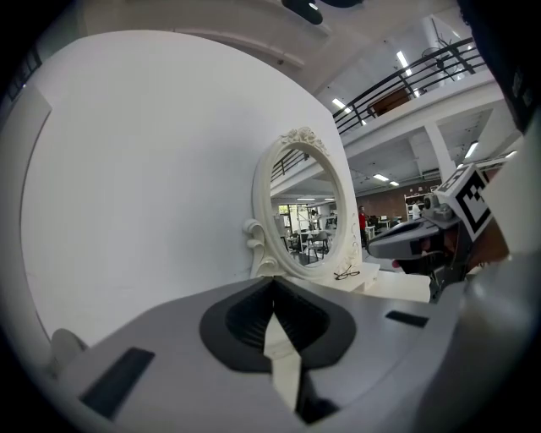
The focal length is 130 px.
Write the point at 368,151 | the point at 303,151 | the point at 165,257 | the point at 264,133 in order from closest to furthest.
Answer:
the point at 165,257 < the point at 264,133 < the point at 303,151 < the point at 368,151

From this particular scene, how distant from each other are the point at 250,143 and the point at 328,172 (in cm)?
45.2

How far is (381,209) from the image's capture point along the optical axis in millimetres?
5242

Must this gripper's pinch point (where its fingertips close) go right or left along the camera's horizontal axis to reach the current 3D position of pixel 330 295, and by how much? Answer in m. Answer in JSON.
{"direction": "right", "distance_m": 0.030}

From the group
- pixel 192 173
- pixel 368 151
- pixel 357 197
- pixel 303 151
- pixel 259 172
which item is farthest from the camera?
pixel 357 197

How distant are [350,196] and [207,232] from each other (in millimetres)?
781

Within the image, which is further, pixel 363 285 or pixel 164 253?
pixel 363 285

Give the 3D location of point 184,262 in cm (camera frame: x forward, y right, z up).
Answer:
(33.3, -26.0, -14.1)

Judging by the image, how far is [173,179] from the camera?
1.095 ft

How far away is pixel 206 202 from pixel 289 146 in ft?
1.336

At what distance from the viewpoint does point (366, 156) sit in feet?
8.859

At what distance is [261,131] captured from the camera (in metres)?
0.492

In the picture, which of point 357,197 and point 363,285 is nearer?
point 363,285

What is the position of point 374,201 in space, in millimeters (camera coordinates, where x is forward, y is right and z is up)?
(5591, 5394, 752)

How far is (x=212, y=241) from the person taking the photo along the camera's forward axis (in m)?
0.378

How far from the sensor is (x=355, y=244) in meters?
0.666

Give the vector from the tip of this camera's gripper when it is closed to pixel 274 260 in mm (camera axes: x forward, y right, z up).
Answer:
(313, 5, -100)

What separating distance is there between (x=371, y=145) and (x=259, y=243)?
3192 mm

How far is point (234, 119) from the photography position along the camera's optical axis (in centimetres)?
43.9

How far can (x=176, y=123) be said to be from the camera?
33.5 cm

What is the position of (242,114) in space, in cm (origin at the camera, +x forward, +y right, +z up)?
(45.7, -12.2, 43.6)

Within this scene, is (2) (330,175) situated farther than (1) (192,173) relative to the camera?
Yes

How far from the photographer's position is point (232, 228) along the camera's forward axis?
0.410m

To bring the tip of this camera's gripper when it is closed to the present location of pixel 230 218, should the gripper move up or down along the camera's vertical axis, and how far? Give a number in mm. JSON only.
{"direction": "up", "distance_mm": 45}

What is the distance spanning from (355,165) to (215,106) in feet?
13.630

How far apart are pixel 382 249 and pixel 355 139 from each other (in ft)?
10.976

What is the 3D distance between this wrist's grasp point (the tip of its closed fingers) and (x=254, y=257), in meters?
0.331
